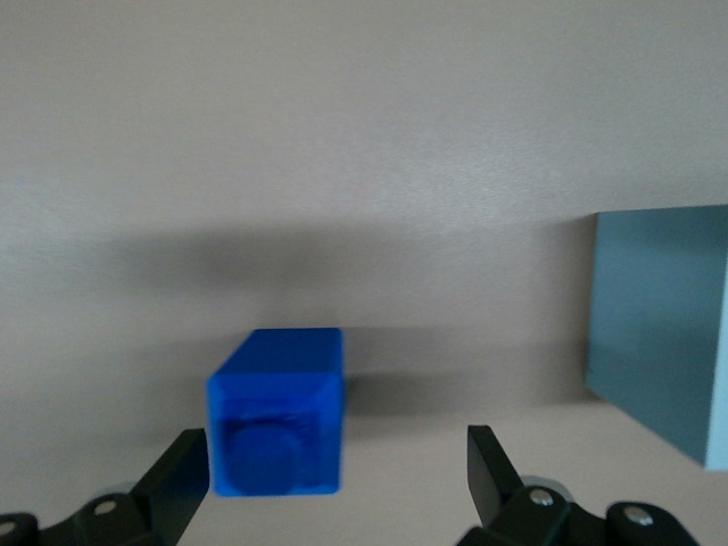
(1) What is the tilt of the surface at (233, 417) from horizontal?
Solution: Roughly 3°.
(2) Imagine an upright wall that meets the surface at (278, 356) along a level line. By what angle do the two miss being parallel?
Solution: Roughly 0°.
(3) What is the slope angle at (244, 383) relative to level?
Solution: Roughly 60°.
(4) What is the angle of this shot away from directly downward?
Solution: Roughly 6°.
